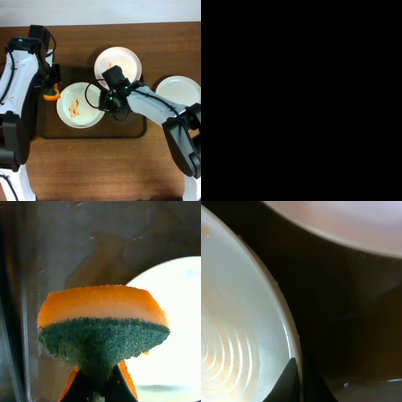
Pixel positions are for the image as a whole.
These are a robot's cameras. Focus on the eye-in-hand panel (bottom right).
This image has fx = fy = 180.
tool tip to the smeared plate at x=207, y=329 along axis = 0.036 m
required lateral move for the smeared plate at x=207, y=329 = Left
